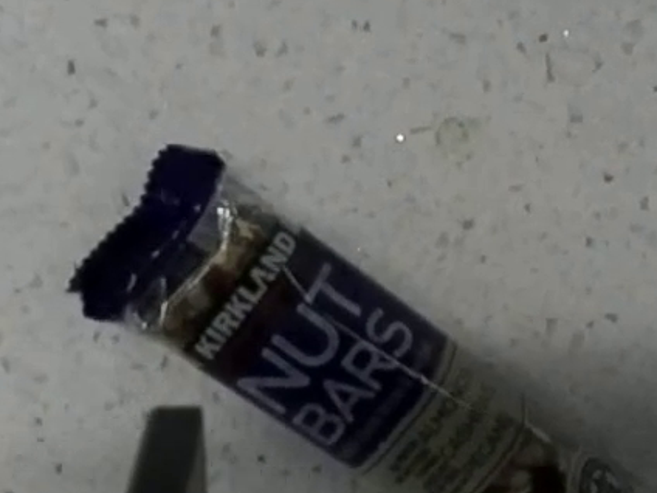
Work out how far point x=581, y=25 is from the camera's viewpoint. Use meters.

0.242 meters

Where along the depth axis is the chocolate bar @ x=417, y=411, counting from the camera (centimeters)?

23.2 centimeters

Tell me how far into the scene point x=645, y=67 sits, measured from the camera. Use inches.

9.6 inches

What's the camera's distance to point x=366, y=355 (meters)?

0.229 meters

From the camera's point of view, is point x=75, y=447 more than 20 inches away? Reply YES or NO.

NO

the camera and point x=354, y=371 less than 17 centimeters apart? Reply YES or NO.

NO

